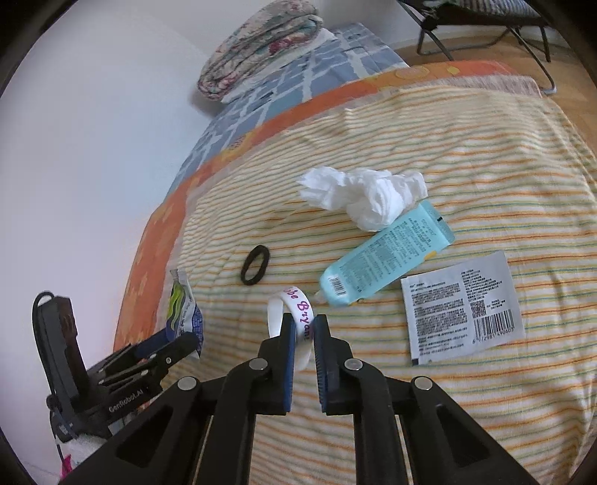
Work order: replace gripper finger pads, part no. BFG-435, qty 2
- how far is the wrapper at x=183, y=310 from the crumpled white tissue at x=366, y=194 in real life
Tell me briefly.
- Around 19.1 cm, point to point.
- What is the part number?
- BFG-435
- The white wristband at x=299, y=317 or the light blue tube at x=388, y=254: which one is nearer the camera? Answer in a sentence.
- That's the white wristband.
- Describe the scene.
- A black gripper reaches over a bed or similar surface covered with striped cloth, holding a white band with printed lettering. A few small items lie on the cloth nearby. Behind them are blue patterned bedding, a folded floral quilt and part of a metal-legged chair or stand.
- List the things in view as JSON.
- ["black gripper", "white band with lettering", "black ring-shaped band", "crumpled white tissue", "light blue tube", "grey sachet", "striped cloth", "blue patterned bedding", "folded floral quilt", "metal-legged furniture"]
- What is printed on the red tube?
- The tube is light blue, with small printed text and a barcode.
